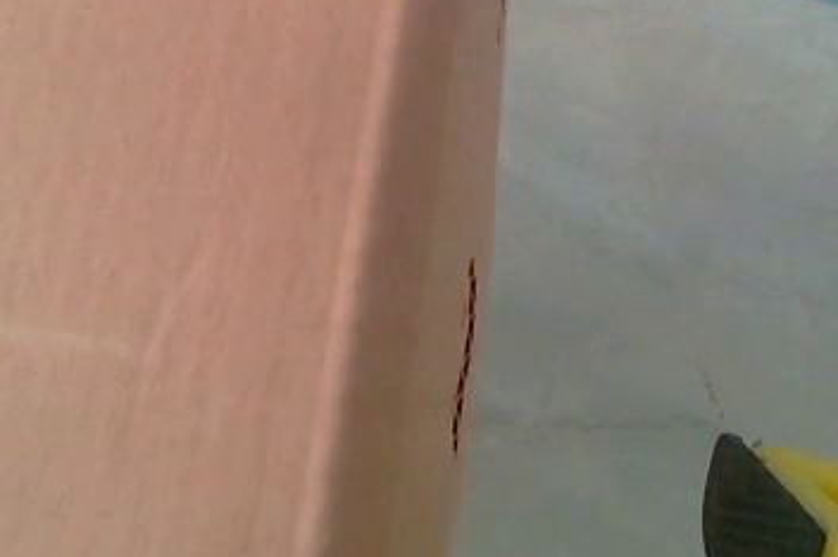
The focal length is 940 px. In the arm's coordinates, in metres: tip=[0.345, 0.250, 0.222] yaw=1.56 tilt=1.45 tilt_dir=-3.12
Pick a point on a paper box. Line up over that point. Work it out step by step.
Paper box: pixel (160, 170)
Going straight down, the gripper lands: below the image
Gap right in the image ≈ -0.002 m
Gap up in the image ≈ -0.015 m (measured in the arm's xy plane; from this camera angle, the point appears above the landing spot)
Image right, in the arm's axes = (cos(yaw), sin(yaw)) = (cos(1.56), sin(1.56)) = (0.011, 1.000)
Image up, in the arm's axes = (-sin(yaw), cos(yaw)) = (-1.000, 0.011)
Move = gap right · image right + gap up · image up = -0.002 · (0.011, 1.000) + (-0.015) · (-1.000, 0.011) = (0.015, -0.002) m
New position = tip + move = (0.345, 0.250) + (0.015, -0.002) = (0.360, 0.248) m
Distance to move = √(0.015² + (-0.002)²) = 0.015 m
Lined up to begin with (within 0.02 m)? 0.015 < 0.02, so yes
